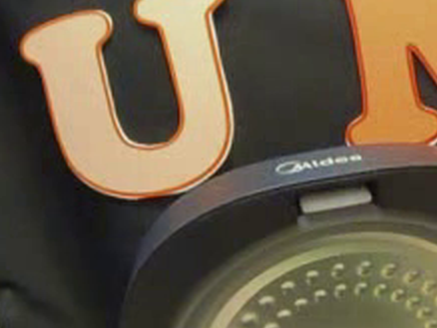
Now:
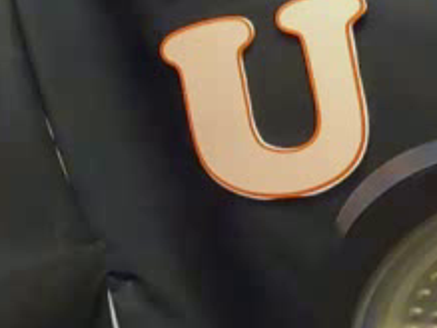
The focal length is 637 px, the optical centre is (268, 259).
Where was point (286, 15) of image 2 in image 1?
[144, 5]
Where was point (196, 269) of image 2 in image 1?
[74, 269]
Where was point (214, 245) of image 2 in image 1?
[90, 244]
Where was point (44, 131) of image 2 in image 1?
out of view
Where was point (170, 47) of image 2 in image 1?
[30, 44]
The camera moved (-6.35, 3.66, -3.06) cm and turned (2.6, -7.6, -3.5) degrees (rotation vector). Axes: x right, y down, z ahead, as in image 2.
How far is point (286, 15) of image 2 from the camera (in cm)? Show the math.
Same point in image 1: (144, 5)
Lens distortion: too large to triangulate
Estimated depth ≈ 82.3 cm
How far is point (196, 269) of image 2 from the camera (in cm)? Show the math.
Same point in image 1: (74, 269)
Lens distortion: too large to triangulate
Estimated depth ≈ 105.0 cm
